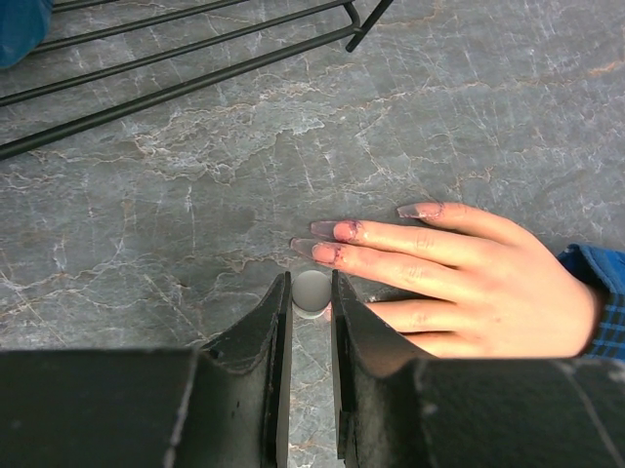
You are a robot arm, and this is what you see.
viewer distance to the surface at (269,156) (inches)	7.7
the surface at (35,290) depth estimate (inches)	5.7
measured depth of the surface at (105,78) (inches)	6.6
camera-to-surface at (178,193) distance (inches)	6.8
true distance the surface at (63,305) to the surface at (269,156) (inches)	4.4
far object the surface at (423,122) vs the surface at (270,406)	surface at (423,122)
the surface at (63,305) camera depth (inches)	5.8
